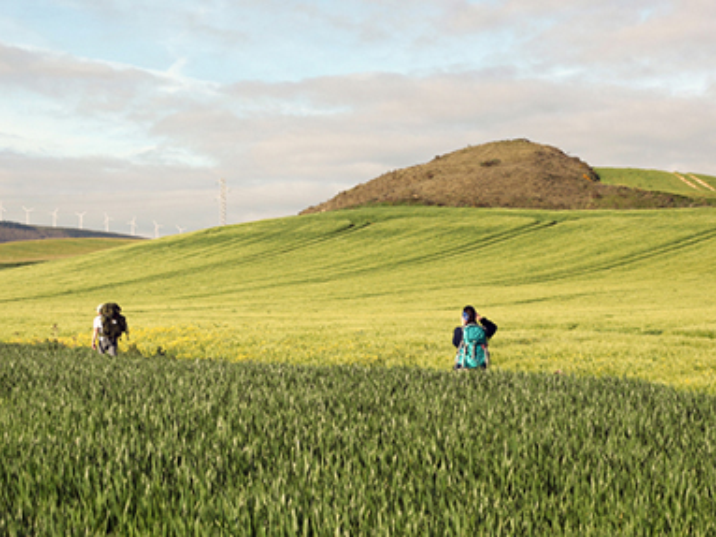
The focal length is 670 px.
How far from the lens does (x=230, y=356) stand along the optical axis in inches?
807

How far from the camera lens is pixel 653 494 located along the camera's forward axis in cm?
378

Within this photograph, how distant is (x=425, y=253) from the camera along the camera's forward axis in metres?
65.9

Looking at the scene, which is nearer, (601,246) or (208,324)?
(208,324)

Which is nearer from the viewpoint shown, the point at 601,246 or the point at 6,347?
the point at 6,347

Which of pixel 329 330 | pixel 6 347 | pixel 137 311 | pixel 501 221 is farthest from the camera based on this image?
pixel 501 221

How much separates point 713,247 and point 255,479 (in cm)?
6096

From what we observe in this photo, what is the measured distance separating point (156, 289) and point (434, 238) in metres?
30.3

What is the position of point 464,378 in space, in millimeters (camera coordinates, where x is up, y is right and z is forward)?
(-1352, 1273, 8395)

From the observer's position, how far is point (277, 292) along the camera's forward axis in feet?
168

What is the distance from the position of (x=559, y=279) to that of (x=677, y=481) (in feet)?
162

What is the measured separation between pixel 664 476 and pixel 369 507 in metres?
1.94

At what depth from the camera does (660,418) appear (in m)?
6.00

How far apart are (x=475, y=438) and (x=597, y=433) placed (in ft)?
3.61

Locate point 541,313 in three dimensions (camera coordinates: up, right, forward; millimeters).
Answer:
(-2145, 8581, 33162)

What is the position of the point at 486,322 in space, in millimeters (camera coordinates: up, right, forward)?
(-994, 2308, 12593)

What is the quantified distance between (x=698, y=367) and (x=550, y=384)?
9.82m

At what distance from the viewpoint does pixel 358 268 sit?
61.3 metres

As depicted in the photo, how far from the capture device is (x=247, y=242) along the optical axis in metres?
78.5

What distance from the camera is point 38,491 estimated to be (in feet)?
11.4

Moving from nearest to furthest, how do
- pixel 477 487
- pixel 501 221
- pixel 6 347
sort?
1. pixel 477 487
2. pixel 6 347
3. pixel 501 221

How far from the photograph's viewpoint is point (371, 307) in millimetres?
41585

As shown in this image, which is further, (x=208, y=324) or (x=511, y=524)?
(x=208, y=324)
